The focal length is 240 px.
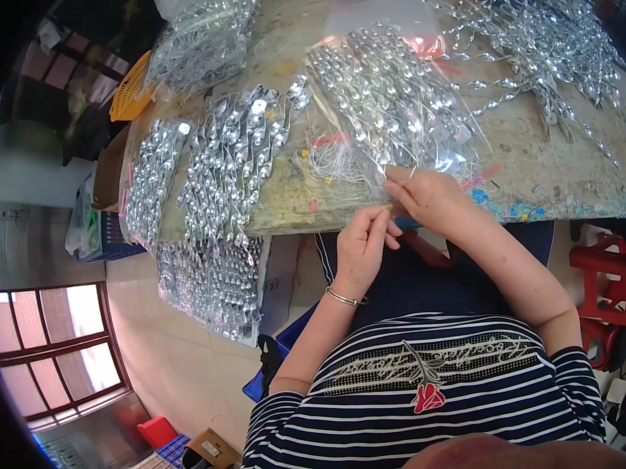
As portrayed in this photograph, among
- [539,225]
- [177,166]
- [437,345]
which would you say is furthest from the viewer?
[177,166]

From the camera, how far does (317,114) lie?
0.37m

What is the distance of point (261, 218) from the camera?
397 millimetres

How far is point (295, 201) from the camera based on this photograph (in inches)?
15.10

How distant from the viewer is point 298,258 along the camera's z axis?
105.8 cm

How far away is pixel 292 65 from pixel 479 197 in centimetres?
42.1

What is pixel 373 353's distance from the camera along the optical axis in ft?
0.70

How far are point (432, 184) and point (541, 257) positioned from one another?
303 millimetres

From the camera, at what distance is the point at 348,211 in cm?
35.1

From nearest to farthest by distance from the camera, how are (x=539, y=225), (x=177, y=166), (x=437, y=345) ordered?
1. (x=437, y=345)
2. (x=539, y=225)
3. (x=177, y=166)

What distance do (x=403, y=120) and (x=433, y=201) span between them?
144mm

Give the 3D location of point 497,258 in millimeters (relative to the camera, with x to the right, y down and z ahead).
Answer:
(199, 27, 207)

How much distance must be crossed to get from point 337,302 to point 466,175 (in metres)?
0.26

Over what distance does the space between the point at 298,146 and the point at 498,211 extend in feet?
1.10

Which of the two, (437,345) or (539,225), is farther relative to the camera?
(539,225)

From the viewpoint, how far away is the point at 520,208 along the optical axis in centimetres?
26.9

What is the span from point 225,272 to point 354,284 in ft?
1.95

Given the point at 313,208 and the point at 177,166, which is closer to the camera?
the point at 313,208

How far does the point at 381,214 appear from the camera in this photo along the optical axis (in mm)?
294

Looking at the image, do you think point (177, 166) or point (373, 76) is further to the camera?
point (177, 166)

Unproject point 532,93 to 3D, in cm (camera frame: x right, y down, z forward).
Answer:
(38.9, -26.4, 24.5)

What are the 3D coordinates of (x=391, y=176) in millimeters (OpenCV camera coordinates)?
(96, -72, 283)

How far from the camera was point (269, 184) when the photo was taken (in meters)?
0.40
